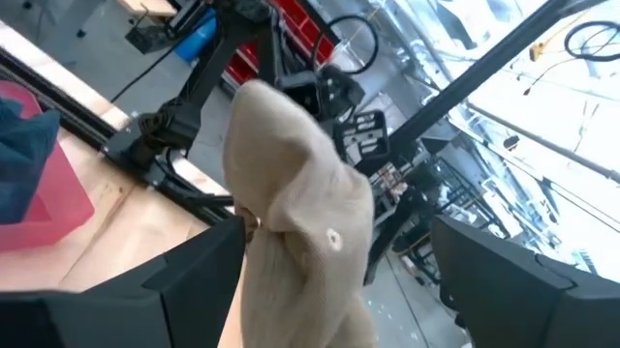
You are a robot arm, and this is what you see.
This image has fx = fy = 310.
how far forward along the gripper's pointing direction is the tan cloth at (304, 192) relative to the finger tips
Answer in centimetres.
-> 1.7 centimetres
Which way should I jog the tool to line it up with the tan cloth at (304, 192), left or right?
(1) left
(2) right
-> (1) left
